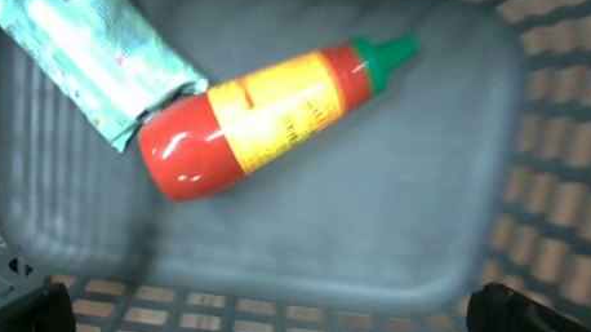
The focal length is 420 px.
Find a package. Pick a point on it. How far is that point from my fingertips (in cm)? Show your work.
Where the fingertips would meet: pixel (272, 306), depth ≈ 9.5 cm
Package: pixel (71, 18), depth ≈ 25.2 cm
Ahead = object depth - fingertip depth = 25.2 - 9.5 = 15.7 cm
Right of the fingertips ≈ -12.3 cm
Down from the fingertips ≈ -11.8 cm
Distance = √(ahead² + right² + down²) = √(15.7² + (-12.3)² + (-11.8)²) = 23.2 cm
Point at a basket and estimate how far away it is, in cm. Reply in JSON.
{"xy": [506, 168], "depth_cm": 29.4}
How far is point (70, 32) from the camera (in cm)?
25.3
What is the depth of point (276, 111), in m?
0.243
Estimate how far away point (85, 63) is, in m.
0.256
